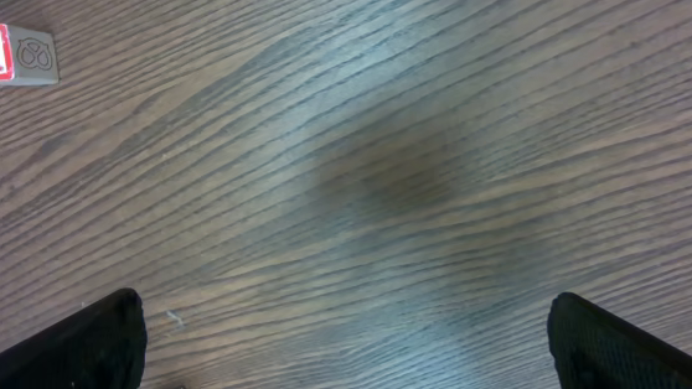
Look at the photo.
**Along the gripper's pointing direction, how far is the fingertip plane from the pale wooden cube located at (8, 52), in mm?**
~147mm

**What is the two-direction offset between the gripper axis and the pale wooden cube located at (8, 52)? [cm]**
Left: 18.9cm, up: 3.7cm

